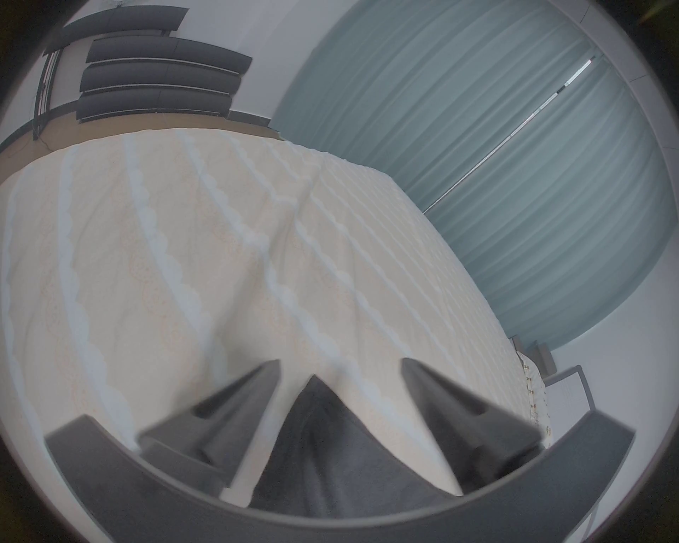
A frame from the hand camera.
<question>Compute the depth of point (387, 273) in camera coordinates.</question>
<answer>about 279mm</answer>
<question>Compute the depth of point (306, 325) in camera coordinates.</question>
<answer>about 146mm</answer>
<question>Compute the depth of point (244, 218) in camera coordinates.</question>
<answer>about 168mm</answer>
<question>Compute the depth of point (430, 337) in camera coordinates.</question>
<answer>about 256mm</answer>
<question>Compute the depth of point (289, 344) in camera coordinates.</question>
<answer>about 128mm</answer>
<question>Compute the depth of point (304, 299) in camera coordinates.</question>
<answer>about 159mm</answer>
